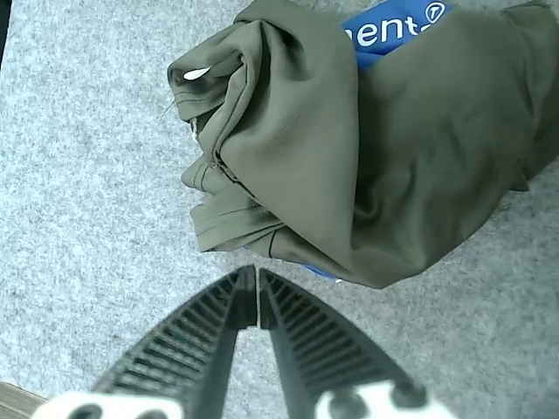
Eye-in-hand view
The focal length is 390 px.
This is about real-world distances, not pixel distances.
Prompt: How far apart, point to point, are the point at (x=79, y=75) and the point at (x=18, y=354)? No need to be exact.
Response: 10 inches.

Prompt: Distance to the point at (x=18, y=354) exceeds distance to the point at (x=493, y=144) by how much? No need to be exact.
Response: 6 inches.

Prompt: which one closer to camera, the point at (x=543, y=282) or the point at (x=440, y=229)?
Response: The point at (x=440, y=229).

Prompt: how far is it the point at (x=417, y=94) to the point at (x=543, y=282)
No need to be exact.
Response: 6 inches.

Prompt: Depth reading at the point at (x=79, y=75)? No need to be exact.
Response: 13 inches.

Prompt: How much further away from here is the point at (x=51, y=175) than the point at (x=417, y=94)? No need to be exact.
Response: 5 inches.

